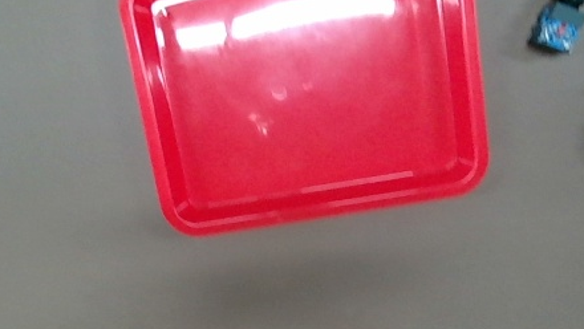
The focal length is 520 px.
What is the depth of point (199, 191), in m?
0.543
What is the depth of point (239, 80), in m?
0.519
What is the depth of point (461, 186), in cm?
50.8
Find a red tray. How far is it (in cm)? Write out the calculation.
Position in the image: (308, 69)
Opposite edges: (140, 105), (478, 50)
Apparent size = sqrt((478 - 140)^2 + (105 - 50)^2) = 342 px
Physical size ≈ 32.8 cm
Depth = focal length * physical size / apparent size = 520 * 32.8 / 342 = 49.9 cm
